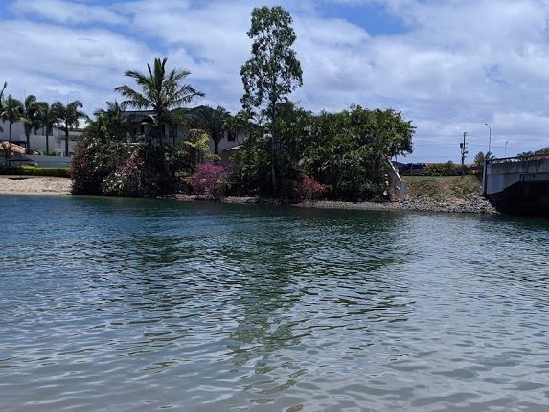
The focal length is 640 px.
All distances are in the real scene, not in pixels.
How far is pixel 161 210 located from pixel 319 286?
4064 cm

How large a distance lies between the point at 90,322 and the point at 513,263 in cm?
1947

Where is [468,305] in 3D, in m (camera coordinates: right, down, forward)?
(5.41, 2.75, 17.41)

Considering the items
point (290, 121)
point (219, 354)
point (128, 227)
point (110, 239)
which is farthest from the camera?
point (290, 121)

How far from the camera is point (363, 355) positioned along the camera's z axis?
11992mm

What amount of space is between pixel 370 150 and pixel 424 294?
56.2 metres

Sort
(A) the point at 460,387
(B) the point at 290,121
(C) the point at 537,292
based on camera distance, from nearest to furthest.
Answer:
1. (A) the point at 460,387
2. (C) the point at 537,292
3. (B) the point at 290,121

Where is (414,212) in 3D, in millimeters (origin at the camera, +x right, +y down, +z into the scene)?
(15077, 657, 68591)

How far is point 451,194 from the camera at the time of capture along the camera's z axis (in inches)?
2903

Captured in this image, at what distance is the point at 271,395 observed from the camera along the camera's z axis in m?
9.67

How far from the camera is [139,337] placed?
43.4ft

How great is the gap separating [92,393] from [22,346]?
11.5ft

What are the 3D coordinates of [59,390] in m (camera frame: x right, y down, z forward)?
(-3.24, 2.80, 9.84)

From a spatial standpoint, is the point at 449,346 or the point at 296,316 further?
the point at 296,316

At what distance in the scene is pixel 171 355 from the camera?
1185 centimetres

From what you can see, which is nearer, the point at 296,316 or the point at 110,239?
the point at 296,316

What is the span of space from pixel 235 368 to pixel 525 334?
6883mm

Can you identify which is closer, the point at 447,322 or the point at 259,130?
the point at 447,322

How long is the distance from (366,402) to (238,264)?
1644cm

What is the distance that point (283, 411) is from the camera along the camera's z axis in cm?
897

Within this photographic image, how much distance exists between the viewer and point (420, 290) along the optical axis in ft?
65.6

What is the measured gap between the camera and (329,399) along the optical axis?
9.50m

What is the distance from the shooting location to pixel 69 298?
1771 cm
